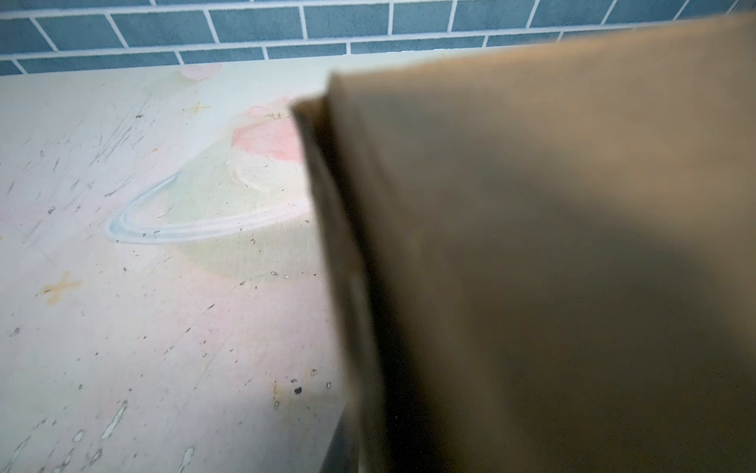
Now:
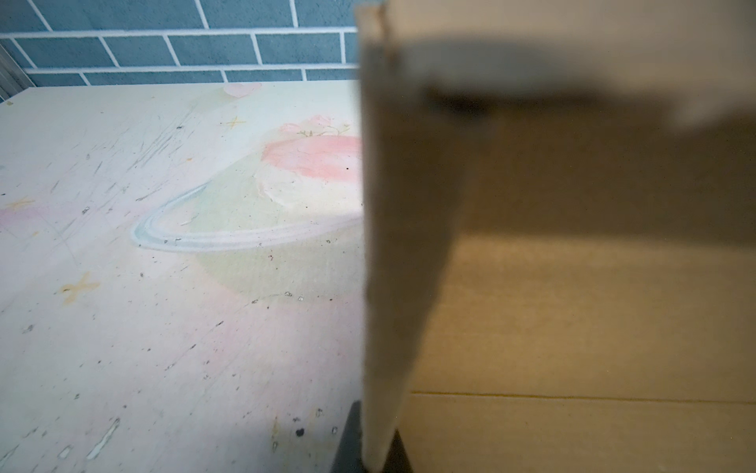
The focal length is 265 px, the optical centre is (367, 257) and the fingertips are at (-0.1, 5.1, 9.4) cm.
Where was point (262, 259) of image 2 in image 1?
[245, 244]
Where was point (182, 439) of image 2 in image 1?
[190, 410]
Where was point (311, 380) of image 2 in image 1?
[304, 347]
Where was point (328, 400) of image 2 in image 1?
[321, 361]
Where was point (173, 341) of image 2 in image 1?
[167, 327]
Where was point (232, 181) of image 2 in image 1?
[204, 170]
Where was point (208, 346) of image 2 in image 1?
[202, 328]
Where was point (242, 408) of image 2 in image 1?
[243, 377]
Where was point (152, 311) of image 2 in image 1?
[141, 302]
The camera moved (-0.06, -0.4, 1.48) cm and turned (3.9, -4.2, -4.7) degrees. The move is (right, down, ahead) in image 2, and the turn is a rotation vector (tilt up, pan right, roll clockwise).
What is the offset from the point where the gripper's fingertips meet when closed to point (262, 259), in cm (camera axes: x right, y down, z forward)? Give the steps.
In image 1: (245, 244)
Lens distortion: small
Corrected for the turn = (245, 244) rotated by (-3.9, 4.2, 4.7) degrees = (269, 253)
Shift in x = 269 - 262 = 7 px, too small to triangulate
Estimated depth ~ 19.2 cm
Right of the camera = (x - centre x) * depth / focal length = (262 - 367) * 19.2 / 265 = -7.6 cm
Down from the camera = (y - centre y) * depth / focal length = (259 - 257) * 19.2 / 265 = 0.1 cm
Offset = (right, down, depth) - fingertips = (-7.6, 0.1, 19.2) - (-0.1, 5.1, 9.4) = (-7.5, -5.0, 9.8) cm
Between the fingers? no
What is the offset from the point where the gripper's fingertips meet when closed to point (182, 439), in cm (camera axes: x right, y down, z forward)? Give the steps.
In image 1: (190, 410)
Lens distortion: small
Corrected for the turn = (190, 410) rotated by (-3.9, 4.2, 4.7) degrees = (198, 413)
Shift in y = 413 - 439 = -26 px
Pixels from centre = 413 - 257 = 156 px
Depth = (focal length * move down - pixels from centre * move ahead) / shift = (265 * (-0.4) - 156 * 1.48) / (-26) = (-106 - 230.88) / (-26) = -336.88 / (-26) = 13.0 cm
Right of the camera ~ -9.1 cm
Down from the camera ~ 8.3 cm
Offset = (right, down, depth) - fingertips = (-9.1, 8.3, 13.0) - (-0.1, 5.1, 9.4) = (-9.0, 3.2, 3.6) cm
Between the fingers? no
